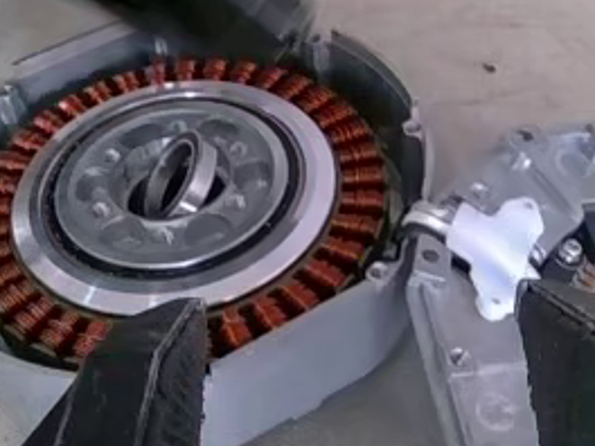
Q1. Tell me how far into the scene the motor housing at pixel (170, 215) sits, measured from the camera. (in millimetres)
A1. approximately 157 mm

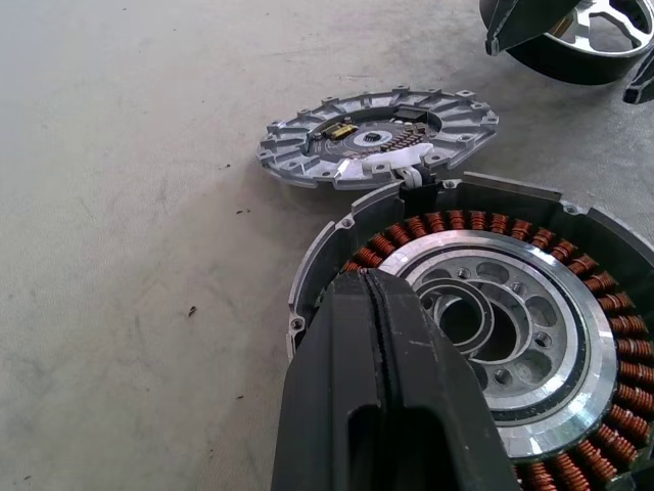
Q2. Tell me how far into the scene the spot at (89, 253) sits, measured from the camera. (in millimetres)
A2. approximately 145 mm

